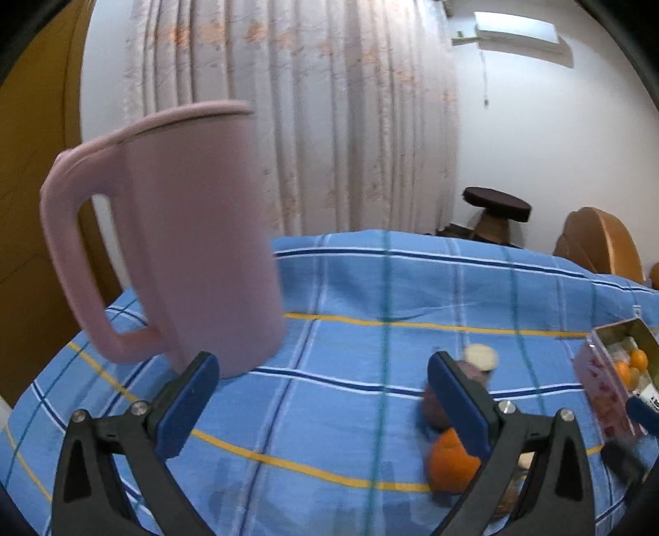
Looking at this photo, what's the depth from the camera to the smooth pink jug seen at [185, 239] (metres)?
0.142 m

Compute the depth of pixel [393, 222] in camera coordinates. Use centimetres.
152.2 cm

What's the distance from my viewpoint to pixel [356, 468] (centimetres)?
13.1 cm

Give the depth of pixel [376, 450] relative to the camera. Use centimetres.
14.1 cm

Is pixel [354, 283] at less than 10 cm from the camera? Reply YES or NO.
NO

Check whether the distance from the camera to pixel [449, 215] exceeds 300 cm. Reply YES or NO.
NO

